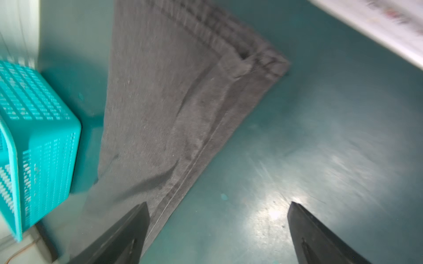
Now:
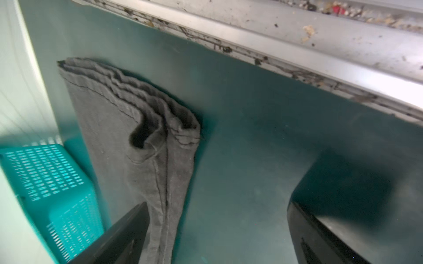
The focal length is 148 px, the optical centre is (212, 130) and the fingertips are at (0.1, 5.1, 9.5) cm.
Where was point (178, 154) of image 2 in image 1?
[251, 87]
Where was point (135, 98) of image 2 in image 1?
[222, 26]
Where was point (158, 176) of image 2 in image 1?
[220, 105]
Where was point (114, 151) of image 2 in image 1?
[149, 83]
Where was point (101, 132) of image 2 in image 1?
[141, 58]
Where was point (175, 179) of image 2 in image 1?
[233, 112]
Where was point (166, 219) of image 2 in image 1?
[198, 155]
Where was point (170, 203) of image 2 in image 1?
[212, 138]
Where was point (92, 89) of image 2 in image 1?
[160, 7]
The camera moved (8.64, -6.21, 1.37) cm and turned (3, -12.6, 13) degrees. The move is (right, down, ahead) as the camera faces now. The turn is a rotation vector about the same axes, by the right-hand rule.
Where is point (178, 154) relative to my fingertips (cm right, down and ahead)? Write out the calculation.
Same point in image 1: (251, 87)
Lens distortion: small
With the camera's turn undone = (251, 87) rotated by (-3, 12.6, -13) degrees = (276, 80)
Disparity in x = 276 - 178 = 98 px
Pixels from centre = 276 - 212 = 64 px
Depth = (focal length * move right - pixels from centre * move ahead) / disparity = (148 * 8.64 - 64 * 1.37) / 98 = (1278.72 - 87.68) / 98 = 1191.04 / 98 = 12.2 cm
Right of the camera = (x - centre x) * depth / focal length = (178 - 212) * 12.2 / 148 = -2.8 cm
Down from the camera = (y - centre y) * depth / focal length = (154 - 130) * 12.2 / 148 = 2.0 cm
Offset = (right, down, depth) - fingertips = (-2.8, 2.0, 12.2) - (0.1, 5.1, 9.5) = (-2.9, -3.1, 2.7) cm
Would the fingertips close on that exact spot? no
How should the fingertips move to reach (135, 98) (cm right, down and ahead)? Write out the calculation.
Same point in image 1: (222, 26)
Lens distortion: small
With the camera's turn undone = (222, 26) rotated by (-3, 12.6, -13) degrees = (231, 32)
Disparity in x = 231 - 135 = 96 px
Pixels from centre = 231 - 212 = 19 px
Depth = (focal length * move right - pixels from centre * move ahead) / disparity = (148 * 8.64 - 19 * 1.37) / 96 = (1278.72 - 26.03) / 96 = 1252.69 / 96 = 13.0 cm
Right of the camera ≈ -6.7 cm
Down from the camera ≈ -2.6 cm
Offset = (right, down, depth) - fingertips = (-6.7, -2.6, 13.0) - (0.1, 5.1, 9.5) = (-6.8, -7.7, 3.5) cm
Would the fingertips close on that exact spot? no
